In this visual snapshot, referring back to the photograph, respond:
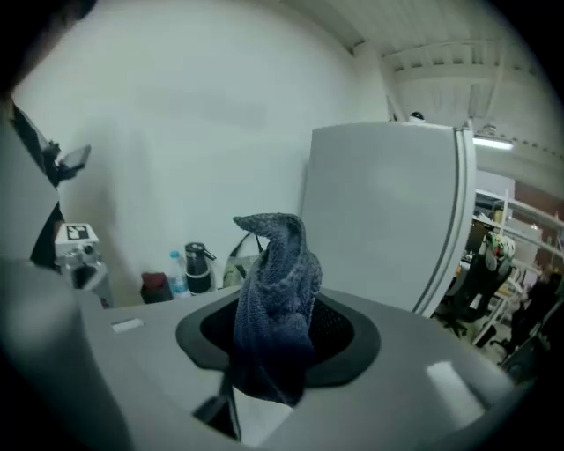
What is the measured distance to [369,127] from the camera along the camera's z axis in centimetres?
33.6

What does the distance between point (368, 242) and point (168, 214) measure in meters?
0.68

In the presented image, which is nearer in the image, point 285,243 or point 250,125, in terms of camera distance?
point 285,243

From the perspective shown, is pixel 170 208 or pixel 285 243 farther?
pixel 170 208

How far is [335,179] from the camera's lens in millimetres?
441

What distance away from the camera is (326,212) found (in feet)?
1.55

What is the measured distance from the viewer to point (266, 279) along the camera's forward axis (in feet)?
0.25

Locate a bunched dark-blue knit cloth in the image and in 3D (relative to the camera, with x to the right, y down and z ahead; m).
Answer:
[277, 290], at (-0.002, 0.039, 0.071)

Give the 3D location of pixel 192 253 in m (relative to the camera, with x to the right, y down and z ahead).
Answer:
(-0.295, 0.105, 0.397)

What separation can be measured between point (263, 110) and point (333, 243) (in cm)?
62.1

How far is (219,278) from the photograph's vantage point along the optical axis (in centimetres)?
53.7

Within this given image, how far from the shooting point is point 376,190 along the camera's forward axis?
351 millimetres

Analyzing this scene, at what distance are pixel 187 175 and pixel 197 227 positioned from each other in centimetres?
19.2

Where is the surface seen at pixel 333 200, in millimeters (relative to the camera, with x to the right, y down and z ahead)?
(191, -78, 452)

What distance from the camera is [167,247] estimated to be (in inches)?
15.82

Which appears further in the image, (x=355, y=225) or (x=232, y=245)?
(x=232, y=245)

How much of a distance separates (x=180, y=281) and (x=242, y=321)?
0.51 meters

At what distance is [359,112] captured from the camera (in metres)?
0.78
